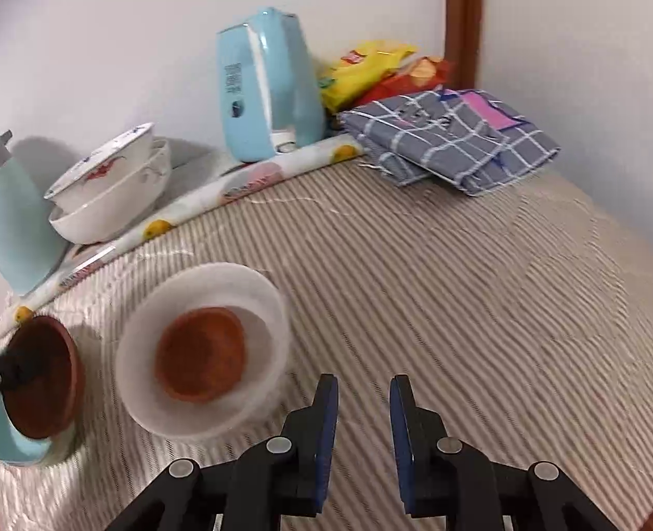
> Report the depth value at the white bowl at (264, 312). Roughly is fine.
roughly 8 inches
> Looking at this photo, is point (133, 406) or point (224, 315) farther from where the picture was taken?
point (224, 315)
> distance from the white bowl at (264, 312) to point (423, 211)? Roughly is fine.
roughly 8 inches
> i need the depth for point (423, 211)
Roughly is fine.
roughly 13 inches
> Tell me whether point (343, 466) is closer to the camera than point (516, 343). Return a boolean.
true
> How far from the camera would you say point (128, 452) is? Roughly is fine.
roughly 7 inches
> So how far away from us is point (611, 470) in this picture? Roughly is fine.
roughly 5 inches
